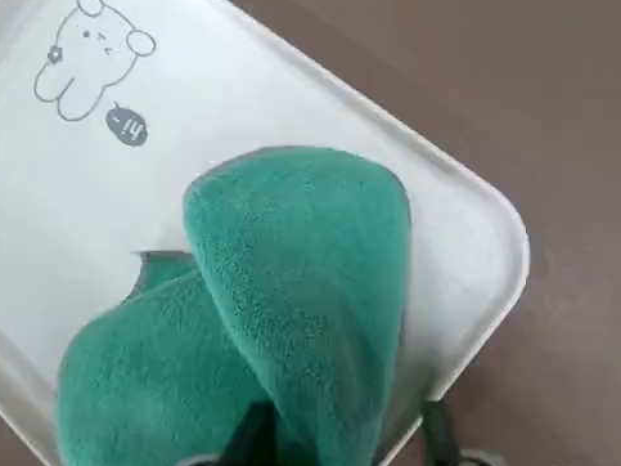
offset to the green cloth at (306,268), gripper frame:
left: 0.6 inches, then up: 1.8 inches, then forward: 0.6 inches
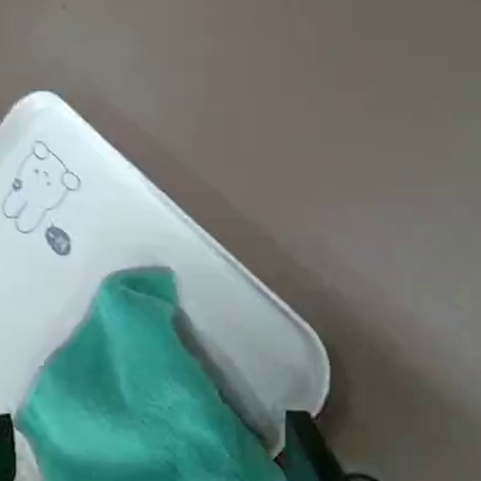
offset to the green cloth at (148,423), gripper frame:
left: 0.3 inches, then down: 1.7 inches, then forward: 3.0 inches
